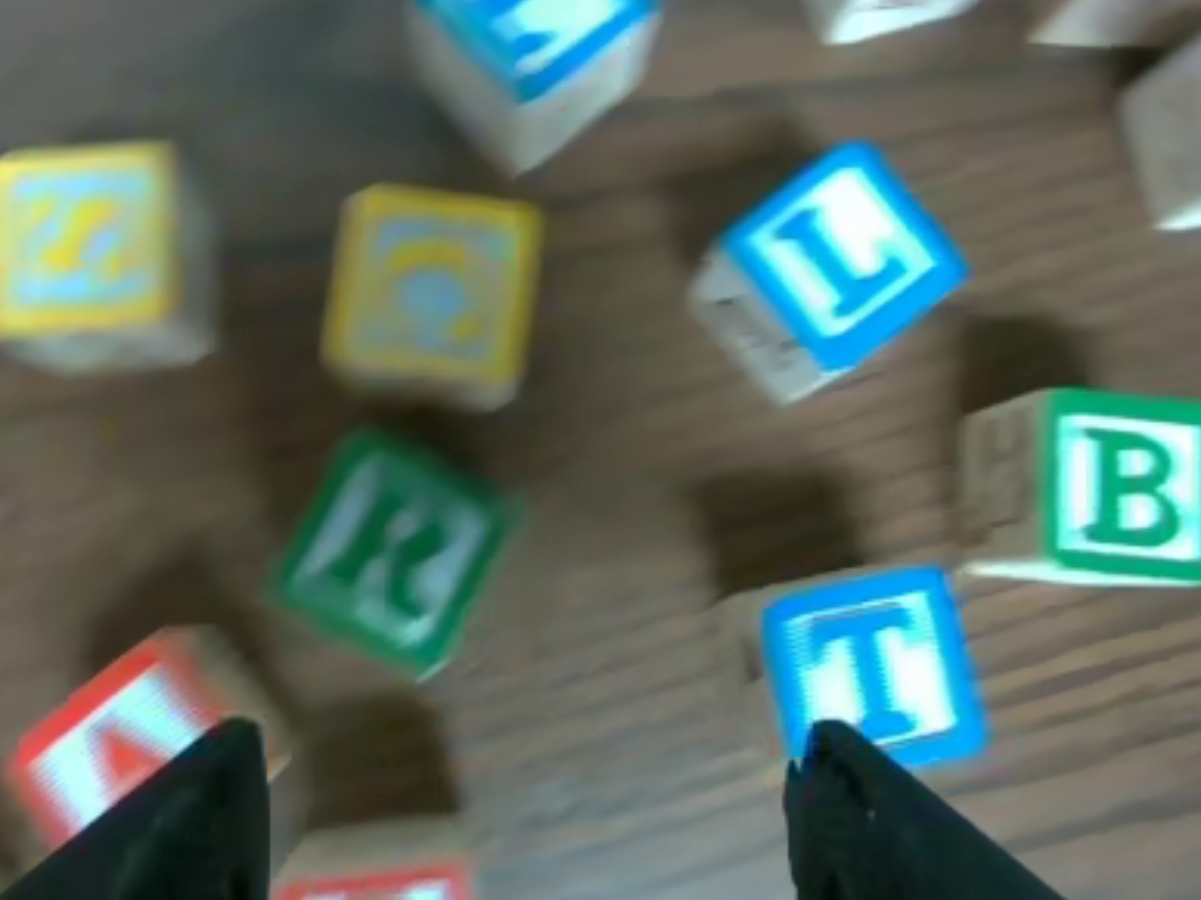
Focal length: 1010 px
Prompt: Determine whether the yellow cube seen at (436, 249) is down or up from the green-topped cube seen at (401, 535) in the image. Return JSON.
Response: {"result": "up"}

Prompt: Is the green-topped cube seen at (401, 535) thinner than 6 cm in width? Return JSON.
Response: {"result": true}

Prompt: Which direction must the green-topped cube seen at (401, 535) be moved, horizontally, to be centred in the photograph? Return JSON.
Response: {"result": "right"}

